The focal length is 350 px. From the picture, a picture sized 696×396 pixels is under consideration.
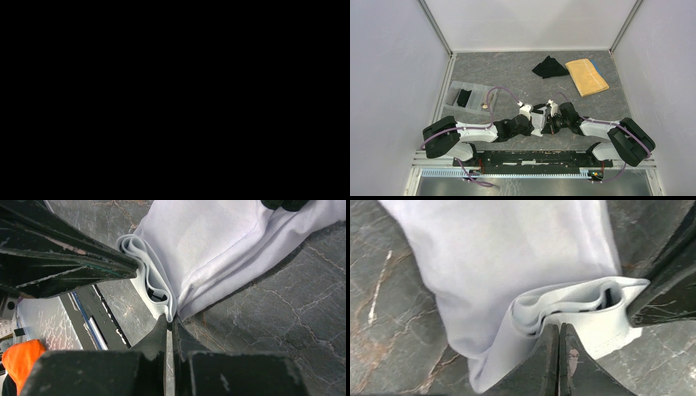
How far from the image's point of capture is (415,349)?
0.542 feet

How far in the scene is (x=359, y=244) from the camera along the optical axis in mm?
156

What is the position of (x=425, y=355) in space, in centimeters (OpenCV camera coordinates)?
(-4.4, 2.7, 16.6)

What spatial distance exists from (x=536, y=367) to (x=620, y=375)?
115 millimetres

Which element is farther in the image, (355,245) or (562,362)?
(355,245)

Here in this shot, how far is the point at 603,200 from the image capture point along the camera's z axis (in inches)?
7.14

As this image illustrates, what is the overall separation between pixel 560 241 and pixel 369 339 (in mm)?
97

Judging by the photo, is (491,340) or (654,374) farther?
(654,374)

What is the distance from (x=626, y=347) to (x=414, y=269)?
4.77 inches

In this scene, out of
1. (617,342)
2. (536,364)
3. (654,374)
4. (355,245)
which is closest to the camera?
(536,364)

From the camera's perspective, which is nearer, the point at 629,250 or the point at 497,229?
the point at 497,229

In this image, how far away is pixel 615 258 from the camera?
0.18 m

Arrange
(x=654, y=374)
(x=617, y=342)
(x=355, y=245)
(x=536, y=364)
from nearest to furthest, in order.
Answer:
(x=536, y=364) < (x=355, y=245) < (x=617, y=342) < (x=654, y=374)

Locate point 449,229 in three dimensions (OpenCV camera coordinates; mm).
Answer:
(-32, -31, 157)

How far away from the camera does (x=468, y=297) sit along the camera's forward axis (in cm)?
15.8

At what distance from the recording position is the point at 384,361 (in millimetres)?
162

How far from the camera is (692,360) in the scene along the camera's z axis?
0.21 m

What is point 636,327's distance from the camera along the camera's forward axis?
0.17m

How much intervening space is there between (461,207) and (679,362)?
0.16 m

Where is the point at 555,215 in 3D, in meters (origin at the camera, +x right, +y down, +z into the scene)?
(0.016, -0.040, 0.166)

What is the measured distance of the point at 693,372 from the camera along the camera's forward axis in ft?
0.69

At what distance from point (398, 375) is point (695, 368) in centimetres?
17.3

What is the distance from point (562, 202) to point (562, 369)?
0.318ft
